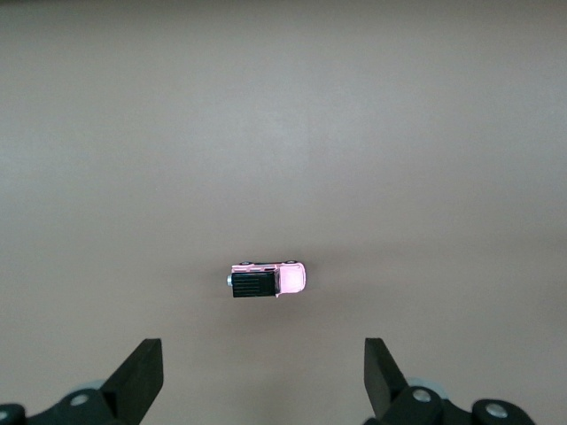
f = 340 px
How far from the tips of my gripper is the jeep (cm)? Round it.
about 40 cm

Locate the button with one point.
not visible

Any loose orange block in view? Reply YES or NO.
NO

